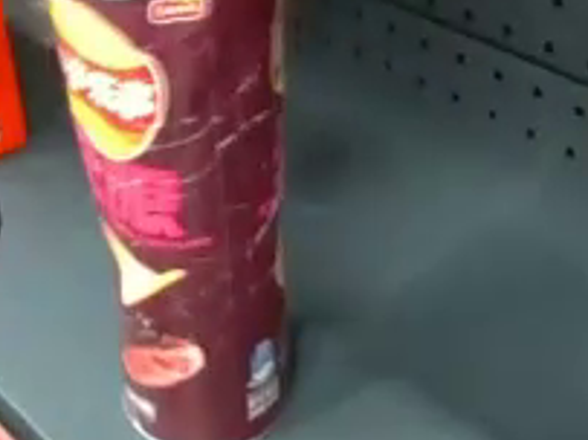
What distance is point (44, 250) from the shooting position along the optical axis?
0.46 m

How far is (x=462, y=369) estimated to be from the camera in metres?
0.40

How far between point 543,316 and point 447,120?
15.7 cm

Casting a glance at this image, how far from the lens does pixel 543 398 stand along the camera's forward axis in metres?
0.39

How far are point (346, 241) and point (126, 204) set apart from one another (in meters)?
0.19

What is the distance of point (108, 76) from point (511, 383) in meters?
0.22

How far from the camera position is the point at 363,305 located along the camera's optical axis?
42.9cm

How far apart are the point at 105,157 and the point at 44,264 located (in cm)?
18.2

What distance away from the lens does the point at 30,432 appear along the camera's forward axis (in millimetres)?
380

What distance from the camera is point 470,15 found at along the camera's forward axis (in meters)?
0.52

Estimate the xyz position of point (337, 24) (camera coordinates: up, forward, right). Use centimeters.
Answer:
(12.3, 59.4, 2.8)

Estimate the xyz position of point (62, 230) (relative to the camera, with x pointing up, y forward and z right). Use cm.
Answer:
(-0.5, 47.1, -11.5)

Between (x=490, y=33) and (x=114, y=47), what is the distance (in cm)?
30.2

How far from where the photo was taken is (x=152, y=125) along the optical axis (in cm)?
27.5

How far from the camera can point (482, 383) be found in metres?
0.39

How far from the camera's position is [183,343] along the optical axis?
1.082 ft

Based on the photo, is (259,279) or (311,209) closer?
(259,279)

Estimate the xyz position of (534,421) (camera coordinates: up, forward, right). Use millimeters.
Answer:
(-81, 379, 97)

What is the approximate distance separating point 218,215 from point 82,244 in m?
0.18
